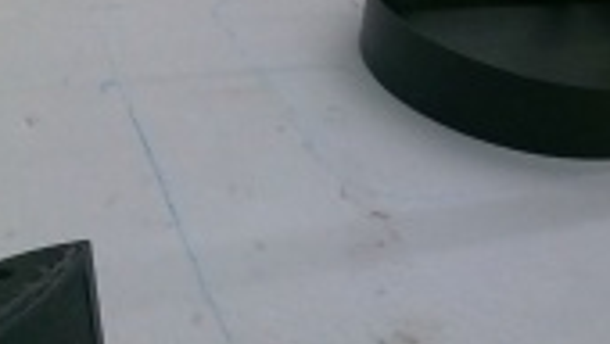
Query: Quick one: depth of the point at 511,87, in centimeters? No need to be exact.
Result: 28 centimeters
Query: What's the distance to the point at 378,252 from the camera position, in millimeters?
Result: 236 millimeters
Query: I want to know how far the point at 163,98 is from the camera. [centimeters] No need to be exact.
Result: 30 centimeters
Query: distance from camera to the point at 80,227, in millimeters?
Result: 235 millimeters
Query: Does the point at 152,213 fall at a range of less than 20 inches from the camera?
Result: yes
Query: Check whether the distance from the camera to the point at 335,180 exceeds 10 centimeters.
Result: yes
